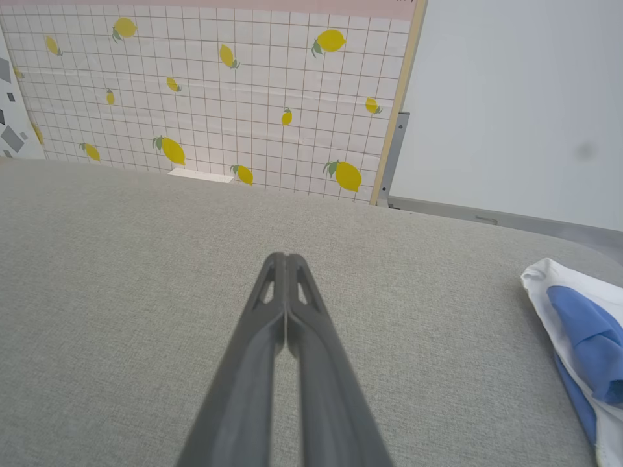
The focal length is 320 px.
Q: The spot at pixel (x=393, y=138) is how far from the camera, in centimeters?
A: Somewhere near 99.6 centimeters.
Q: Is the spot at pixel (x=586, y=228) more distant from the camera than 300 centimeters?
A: no
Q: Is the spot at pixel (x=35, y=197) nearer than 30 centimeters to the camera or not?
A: no
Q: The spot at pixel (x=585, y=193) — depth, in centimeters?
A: I'd estimate 109.2 centimeters.
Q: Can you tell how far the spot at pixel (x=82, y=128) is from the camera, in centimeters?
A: The spot at pixel (x=82, y=128) sits about 104.6 centimeters away.
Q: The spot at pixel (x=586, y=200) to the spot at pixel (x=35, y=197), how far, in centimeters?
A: approx 144.8 centimeters
